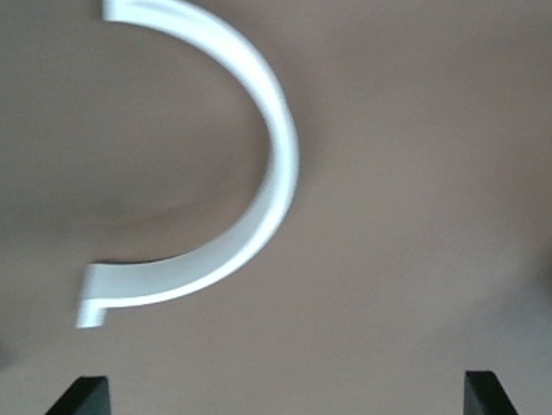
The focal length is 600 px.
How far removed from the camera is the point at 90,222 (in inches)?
12.47

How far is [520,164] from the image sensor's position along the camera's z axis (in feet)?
1.09

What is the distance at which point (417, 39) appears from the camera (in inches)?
11.11

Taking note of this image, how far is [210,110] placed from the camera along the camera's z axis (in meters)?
0.29

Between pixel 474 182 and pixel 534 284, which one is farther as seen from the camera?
pixel 534 284

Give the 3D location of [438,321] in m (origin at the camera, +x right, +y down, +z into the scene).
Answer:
(0.109, 0.076, 0.399)

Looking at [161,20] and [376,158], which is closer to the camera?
[161,20]

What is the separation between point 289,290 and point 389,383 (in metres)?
0.12

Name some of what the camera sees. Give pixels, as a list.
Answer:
- ring (281,147)

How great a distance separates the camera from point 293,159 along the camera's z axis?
0.29 meters

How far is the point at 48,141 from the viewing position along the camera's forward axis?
0.29 m

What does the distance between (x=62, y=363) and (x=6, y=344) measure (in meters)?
0.03

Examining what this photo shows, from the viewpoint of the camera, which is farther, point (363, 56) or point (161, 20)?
point (363, 56)

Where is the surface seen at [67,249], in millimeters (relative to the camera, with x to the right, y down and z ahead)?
(-108, 21, 324)

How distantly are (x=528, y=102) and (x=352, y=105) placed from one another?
0.10m

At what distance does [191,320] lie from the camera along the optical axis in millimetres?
365

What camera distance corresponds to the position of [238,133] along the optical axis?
299mm

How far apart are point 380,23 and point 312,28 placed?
33 mm
